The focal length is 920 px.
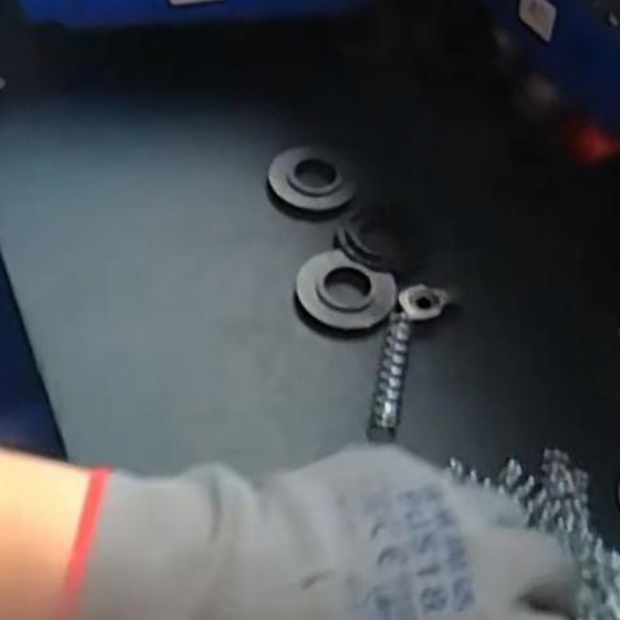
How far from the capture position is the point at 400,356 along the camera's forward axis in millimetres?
389

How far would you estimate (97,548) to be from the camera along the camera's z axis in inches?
9.81

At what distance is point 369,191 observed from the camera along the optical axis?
0.453 meters

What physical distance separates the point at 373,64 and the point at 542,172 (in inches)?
4.47

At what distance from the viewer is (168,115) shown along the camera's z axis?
0.492m

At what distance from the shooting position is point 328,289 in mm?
407

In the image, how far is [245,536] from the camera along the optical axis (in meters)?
0.254

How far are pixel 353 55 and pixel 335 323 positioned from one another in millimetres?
183

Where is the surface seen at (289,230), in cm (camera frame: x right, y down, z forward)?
(-1.0, -3.8, 43.2)

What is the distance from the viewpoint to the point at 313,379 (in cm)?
38.0

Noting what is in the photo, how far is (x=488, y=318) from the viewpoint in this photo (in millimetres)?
407

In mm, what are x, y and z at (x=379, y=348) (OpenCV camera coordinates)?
(29, 16, 393)

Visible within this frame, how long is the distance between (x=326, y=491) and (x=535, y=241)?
0.208m

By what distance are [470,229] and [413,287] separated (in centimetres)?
4.9

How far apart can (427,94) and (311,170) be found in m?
0.088

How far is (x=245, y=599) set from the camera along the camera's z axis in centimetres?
24.5

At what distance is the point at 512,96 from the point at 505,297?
13.7 centimetres

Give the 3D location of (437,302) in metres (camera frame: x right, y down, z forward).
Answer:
(0.055, -0.004, 0.406)
